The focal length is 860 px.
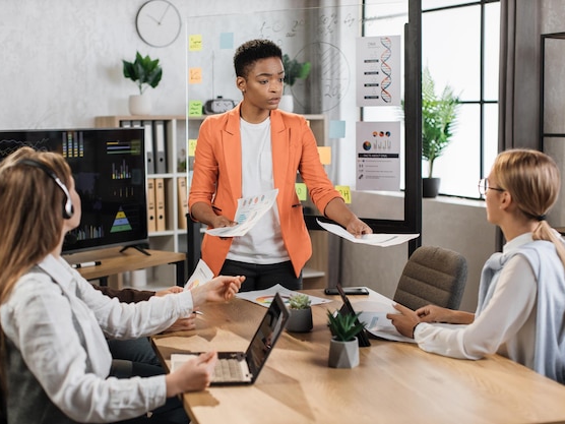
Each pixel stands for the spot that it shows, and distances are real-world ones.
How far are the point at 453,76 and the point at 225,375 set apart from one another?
3780 millimetres

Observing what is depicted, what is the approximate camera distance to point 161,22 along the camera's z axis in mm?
5902

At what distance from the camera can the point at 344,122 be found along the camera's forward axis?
4.60m

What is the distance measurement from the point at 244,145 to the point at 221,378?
1493mm

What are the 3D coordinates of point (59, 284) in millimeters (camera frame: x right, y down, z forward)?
(-529, 171, 2026)

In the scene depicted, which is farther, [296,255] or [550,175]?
[296,255]

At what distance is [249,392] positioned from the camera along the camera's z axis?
2.09 metres

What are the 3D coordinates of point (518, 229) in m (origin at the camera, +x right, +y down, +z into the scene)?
(0.65, 0.05, 2.38)

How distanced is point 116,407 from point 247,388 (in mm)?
346

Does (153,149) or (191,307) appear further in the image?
(153,149)

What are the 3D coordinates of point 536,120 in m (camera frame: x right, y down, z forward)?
(1.40, -0.50, 4.74)

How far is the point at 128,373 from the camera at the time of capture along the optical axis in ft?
8.84

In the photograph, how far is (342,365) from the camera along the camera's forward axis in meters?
2.30

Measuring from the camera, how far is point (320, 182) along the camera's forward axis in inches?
142

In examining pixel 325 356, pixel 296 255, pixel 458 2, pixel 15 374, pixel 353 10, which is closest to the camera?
pixel 15 374

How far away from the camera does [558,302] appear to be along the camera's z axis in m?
2.27

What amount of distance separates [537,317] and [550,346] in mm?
111

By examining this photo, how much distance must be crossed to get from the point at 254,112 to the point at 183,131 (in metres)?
2.55

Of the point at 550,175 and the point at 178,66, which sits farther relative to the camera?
the point at 178,66

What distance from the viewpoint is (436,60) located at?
5.64 m

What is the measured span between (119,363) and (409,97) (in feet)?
6.91

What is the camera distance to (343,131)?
4.61 m

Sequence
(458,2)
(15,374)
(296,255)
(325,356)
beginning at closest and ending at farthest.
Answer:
(15,374)
(325,356)
(296,255)
(458,2)
